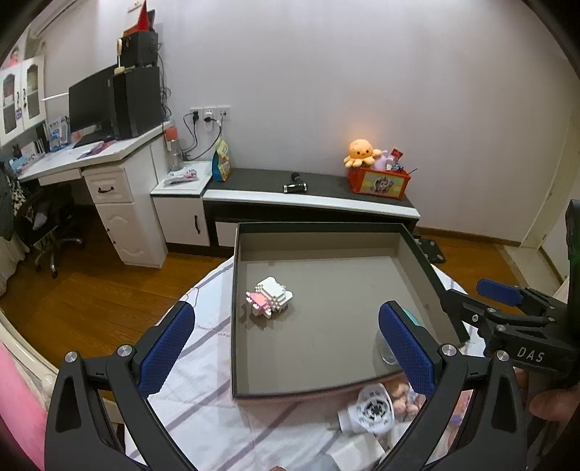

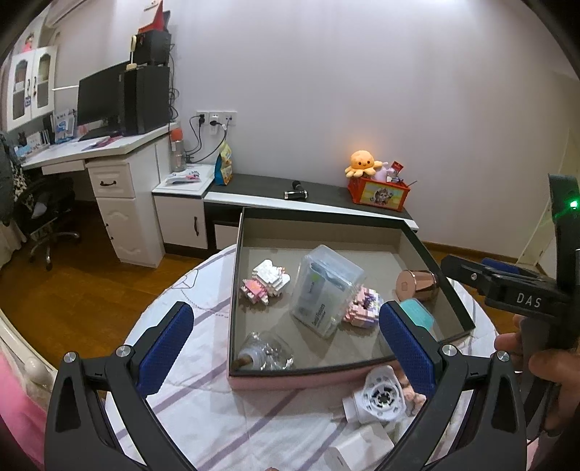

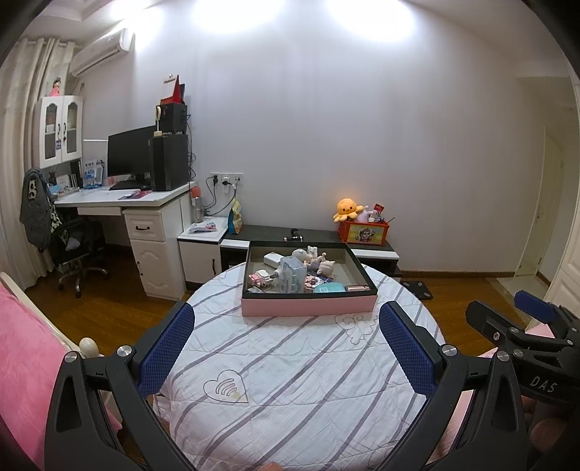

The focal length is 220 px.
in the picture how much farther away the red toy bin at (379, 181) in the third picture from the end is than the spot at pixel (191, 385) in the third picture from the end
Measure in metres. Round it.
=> 0.95 metres.
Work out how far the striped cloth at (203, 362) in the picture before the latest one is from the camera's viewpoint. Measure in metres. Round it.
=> The striped cloth at (203, 362) in the picture before the latest one sits about 0.19 metres away.
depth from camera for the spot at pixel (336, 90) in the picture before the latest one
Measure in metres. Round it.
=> Close to 1.03 metres.
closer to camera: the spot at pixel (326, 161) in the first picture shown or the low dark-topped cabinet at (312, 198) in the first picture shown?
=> The low dark-topped cabinet at (312, 198) in the first picture shown sits closer.
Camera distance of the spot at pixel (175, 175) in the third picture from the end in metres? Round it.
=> Somewhere near 1.10 metres.
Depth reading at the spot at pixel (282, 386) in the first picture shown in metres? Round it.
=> The depth is 0.20 metres.
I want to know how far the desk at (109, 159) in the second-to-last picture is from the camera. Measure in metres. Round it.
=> Roughly 0.73 metres.
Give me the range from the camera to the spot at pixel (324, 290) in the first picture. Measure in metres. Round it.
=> I'd say 0.31 metres.
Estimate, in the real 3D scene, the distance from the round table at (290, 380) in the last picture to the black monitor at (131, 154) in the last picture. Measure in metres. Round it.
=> Around 1.81 metres, point to point.
